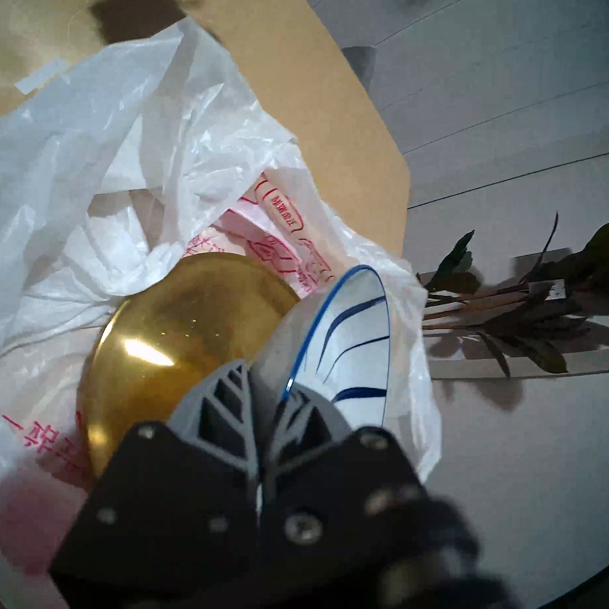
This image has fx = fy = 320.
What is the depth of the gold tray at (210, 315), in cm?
23.8
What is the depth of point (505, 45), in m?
1.492
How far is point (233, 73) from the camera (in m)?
0.197
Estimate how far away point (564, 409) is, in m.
1.009
